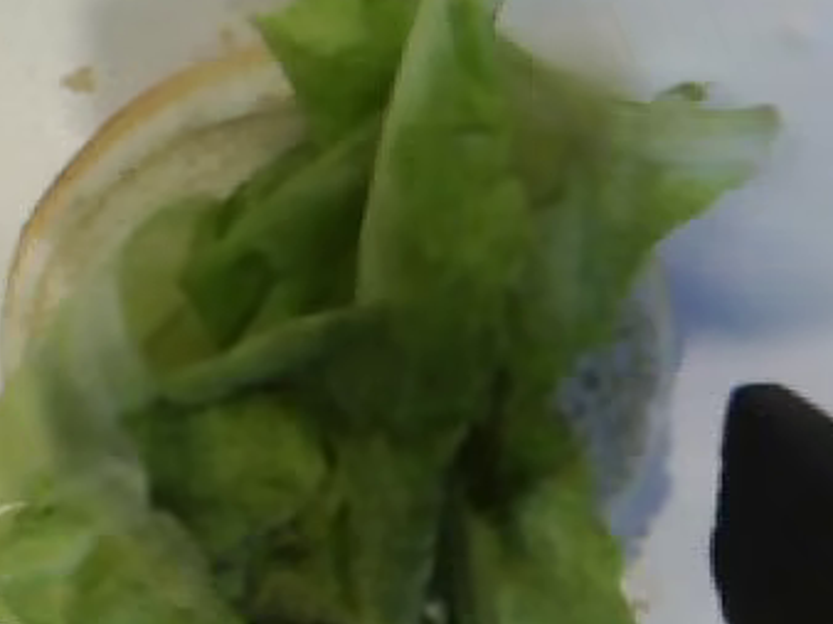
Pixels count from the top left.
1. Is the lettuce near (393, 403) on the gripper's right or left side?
Looks like right.
